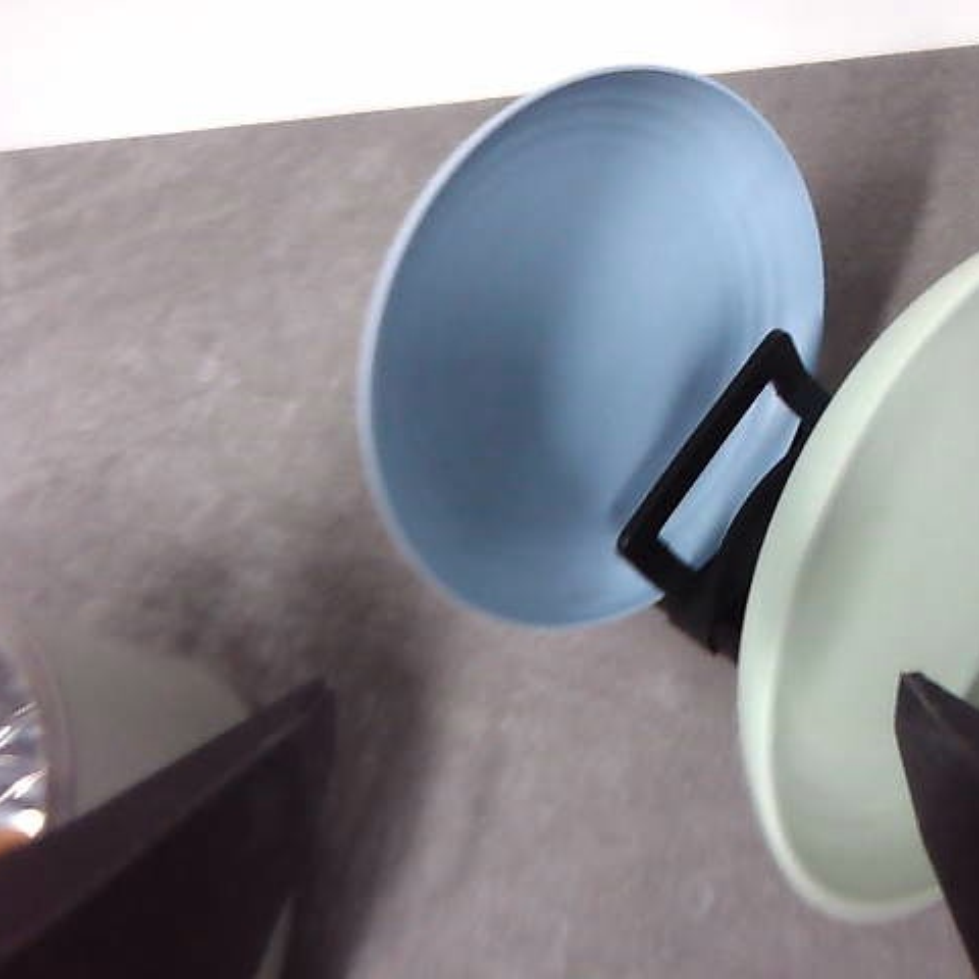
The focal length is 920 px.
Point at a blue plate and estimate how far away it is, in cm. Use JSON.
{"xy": [602, 253], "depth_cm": 33.4}
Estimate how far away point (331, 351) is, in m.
0.55
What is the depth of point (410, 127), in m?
0.61
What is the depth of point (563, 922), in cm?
36.6
